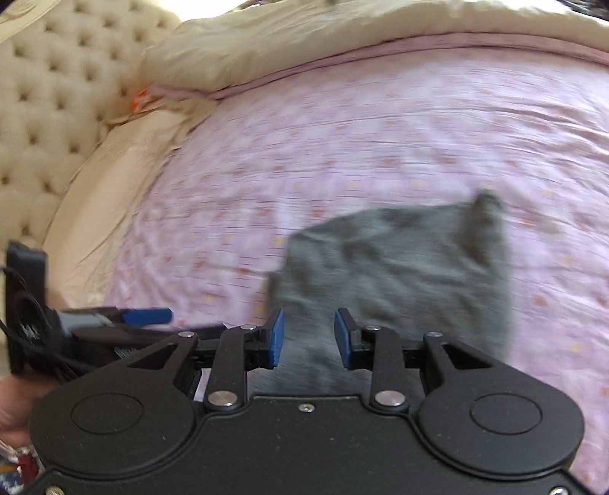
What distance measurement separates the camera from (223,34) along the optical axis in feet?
2.392

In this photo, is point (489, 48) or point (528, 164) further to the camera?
point (489, 48)

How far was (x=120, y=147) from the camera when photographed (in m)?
0.619

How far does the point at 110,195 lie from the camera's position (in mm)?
551

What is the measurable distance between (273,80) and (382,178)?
1.637 ft

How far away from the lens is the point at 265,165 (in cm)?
43.0

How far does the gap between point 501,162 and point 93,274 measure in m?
0.764

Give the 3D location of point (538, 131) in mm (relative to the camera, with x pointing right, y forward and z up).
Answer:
(316, 267, 160)

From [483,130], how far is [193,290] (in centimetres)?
44.9

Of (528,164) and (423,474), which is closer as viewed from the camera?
(423,474)

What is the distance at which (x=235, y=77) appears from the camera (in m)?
0.653

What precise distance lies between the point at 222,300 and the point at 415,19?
0.669 meters

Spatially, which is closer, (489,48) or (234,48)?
(489,48)

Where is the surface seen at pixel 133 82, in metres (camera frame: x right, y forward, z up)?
(-0.700, 0.837, 0.666)

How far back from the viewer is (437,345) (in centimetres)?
8.1

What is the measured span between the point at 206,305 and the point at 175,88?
72.3 centimetres

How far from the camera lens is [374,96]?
43.5cm

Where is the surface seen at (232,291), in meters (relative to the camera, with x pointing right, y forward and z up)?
(-0.090, 0.328, -0.051)

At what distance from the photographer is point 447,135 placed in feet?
1.064

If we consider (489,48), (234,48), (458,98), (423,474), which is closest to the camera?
(423,474)

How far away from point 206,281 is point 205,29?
927mm

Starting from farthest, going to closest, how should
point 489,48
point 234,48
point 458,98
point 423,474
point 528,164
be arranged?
point 234,48, point 489,48, point 458,98, point 528,164, point 423,474

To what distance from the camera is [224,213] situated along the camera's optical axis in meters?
0.410
